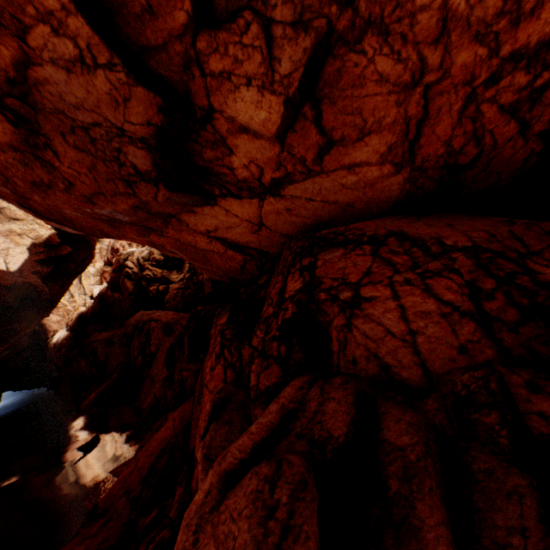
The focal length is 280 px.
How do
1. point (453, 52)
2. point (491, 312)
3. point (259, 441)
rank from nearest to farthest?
point (259, 441) < point (491, 312) < point (453, 52)

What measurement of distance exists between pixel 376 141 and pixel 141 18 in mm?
4823

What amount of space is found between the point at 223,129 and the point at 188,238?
222 inches

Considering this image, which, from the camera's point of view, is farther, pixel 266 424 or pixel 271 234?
pixel 271 234

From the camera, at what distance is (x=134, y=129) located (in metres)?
6.06

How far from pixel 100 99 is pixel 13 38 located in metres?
1.50

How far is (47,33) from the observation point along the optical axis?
4.87m

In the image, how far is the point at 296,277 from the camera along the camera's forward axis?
6.09 m

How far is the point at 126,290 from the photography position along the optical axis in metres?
37.3

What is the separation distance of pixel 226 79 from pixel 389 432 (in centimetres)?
628

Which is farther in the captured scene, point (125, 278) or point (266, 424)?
point (125, 278)

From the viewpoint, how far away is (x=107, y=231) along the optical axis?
1084cm

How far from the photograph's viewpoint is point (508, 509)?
8.43 ft

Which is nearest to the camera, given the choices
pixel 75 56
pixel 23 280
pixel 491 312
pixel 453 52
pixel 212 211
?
pixel 491 312

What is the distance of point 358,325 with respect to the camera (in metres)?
4.73

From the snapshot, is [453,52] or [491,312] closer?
[491,312]

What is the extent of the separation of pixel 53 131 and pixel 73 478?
18.1m

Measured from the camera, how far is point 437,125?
538 centimetres

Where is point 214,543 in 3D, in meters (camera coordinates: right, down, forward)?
(-0.52, 2.29, 2.35)

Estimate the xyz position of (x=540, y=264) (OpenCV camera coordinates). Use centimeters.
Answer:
(418, -17, 432)

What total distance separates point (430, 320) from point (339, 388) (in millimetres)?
1760

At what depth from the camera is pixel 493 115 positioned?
16.9 feet

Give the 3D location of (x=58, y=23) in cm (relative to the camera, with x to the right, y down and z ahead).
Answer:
(-373, -432, 472)
